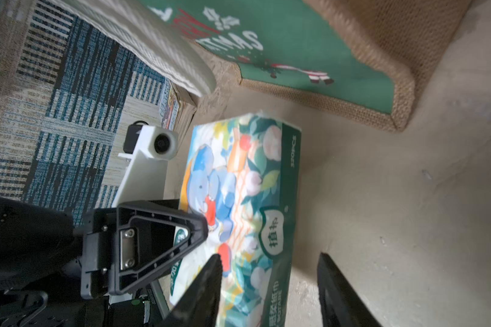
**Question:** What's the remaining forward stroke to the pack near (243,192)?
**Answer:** 4.5 cm

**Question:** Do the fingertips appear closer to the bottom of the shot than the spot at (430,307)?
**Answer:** no

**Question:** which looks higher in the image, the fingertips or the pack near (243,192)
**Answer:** the pack near (243,192)

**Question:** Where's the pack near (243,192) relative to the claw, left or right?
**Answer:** left

